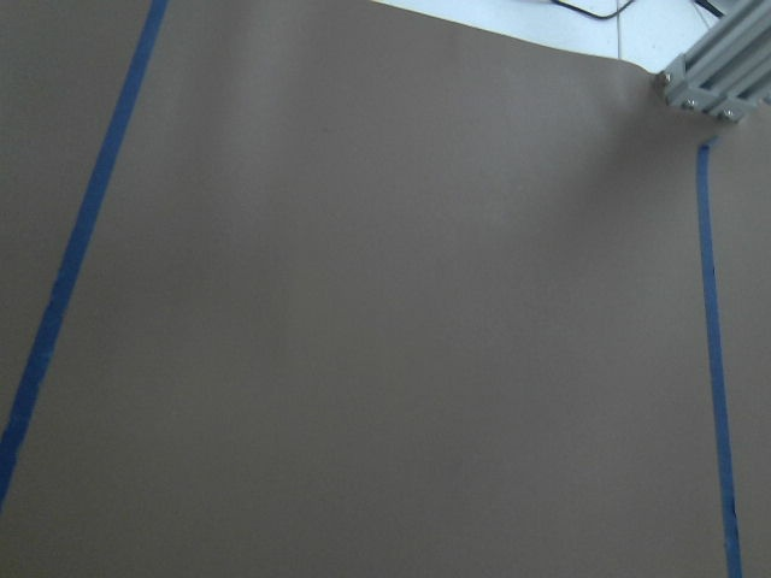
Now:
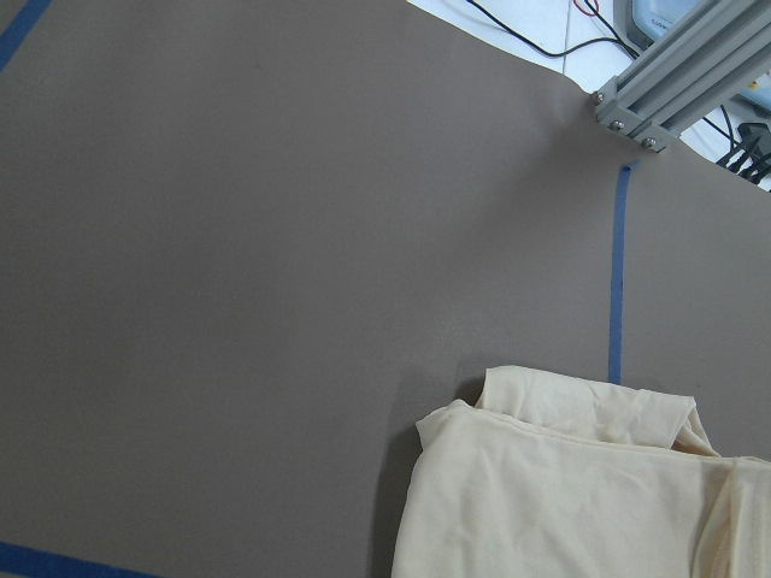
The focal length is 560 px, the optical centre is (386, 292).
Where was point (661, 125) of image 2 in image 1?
[738, 97]
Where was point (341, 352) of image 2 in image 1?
[450, 400]
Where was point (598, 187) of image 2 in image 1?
[676, 175]
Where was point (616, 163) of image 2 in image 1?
[692, 143]
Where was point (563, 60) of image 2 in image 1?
[616, 21]
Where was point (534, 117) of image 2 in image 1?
[600, 114]
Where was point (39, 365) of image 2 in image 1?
[197, 462]
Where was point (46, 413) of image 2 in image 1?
[212, 503]
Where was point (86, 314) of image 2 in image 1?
[225, 409]
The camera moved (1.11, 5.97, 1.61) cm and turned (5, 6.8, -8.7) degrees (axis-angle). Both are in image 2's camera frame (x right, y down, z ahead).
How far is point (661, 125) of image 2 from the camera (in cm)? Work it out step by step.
Same point in image 1: (738, 97)
Lens distortion: small
Without the rotation = (738, 97) rotated by (-5, -6.8, 8.7) degrees = (664, 206)
Parallax in y = 206 - 125 = 81 px
Pixels from centre = 206 - 292 = -86 px
Depth = (focal length * move down - pixels from centre * move ahead) / parallax = (560 * 5.97 - (-86) * 1.61) / 81 = (3343.2 - (-138.46)) / 81 = 3481.66 / 81 = 43.0 cm
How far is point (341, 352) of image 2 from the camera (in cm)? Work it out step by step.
Same point in image 1: (450, 400)
Lens distortion: small
Without the rotation = (450, 400) rotated by (-5, -6.8, 8.7) degrees = (363, 454)
Parallax in y = 454 - 352 = 102 px
Pixels from centre = 454 - 292 = 162 px
Depth = (focal length * move down - pixels from centre * move ahead) / parallax = (560 * 5.97 - 162 * 1.61) / 102 = (3343.2 - 260.82) / 102 = 3082.38 / 102 = 30.2 cm
